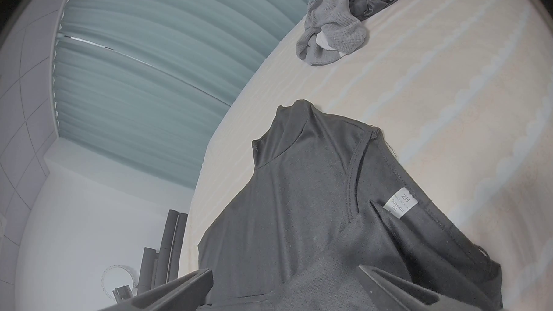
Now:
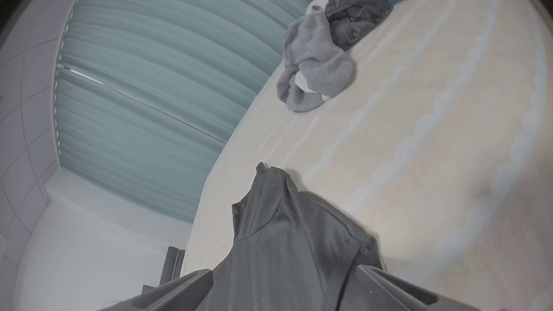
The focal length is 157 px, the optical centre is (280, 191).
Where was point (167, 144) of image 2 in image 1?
[170, 106]
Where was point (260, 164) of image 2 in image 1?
[280, 107]
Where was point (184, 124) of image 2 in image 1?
[189, 86]
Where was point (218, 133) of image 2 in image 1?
[223, 95]
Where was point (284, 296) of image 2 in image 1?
[310, 190]
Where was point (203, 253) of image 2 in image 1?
[213, 200]
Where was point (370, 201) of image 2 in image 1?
[377, 113]
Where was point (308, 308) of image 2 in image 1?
[333, 189]
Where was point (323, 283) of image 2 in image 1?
[345, 165]
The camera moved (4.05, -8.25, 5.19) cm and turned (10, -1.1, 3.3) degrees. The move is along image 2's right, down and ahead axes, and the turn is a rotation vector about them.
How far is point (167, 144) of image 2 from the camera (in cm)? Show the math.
In image 1: (170, 106)
Lens distortion: too large to triangulate
Depth by eye: about 145.8 cm
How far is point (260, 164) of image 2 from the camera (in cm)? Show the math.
In image 1: (280, 107)
Lens distortion: too large to triangulate
Depth by eye: about 32.9 cm
